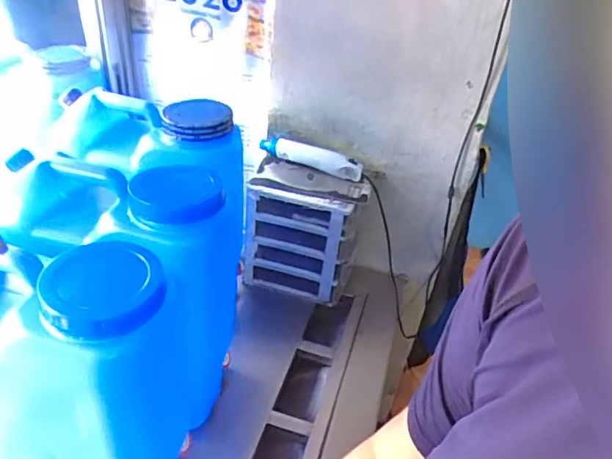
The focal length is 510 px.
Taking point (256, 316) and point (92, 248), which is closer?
point (92, 248)

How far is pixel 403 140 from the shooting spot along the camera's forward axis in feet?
3.240

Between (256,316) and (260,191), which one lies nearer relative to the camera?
(260,191)

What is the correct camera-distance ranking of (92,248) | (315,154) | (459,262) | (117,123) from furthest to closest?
(459,262) > (315,154) > (117,123) > (92,248)

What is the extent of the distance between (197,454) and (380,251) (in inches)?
21.26

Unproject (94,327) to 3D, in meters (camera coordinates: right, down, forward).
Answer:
(-0.200, 0.093, 0.479)

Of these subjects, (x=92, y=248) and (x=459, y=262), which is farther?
(x=459, y=262)

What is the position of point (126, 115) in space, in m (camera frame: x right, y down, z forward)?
(-0.312, -0.199, 0.882)

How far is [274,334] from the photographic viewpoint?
3.695 ft

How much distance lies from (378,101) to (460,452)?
79.4 cm

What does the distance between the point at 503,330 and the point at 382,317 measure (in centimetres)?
87.6

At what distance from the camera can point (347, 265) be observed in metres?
1.040

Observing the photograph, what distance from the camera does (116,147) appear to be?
99.4 cm

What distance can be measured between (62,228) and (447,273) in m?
0.818

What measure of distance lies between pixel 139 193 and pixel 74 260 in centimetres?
11.7

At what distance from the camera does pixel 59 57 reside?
1071 mm

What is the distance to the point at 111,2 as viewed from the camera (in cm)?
91.4

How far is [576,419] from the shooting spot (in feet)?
0.655

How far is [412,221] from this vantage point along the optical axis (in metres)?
1.064

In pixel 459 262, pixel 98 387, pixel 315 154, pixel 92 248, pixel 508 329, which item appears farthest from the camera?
pixel 459 262

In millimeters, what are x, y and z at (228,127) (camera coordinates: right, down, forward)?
(-126, -167, 827)

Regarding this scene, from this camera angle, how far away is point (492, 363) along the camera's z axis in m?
0.260

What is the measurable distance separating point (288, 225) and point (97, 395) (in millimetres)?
561
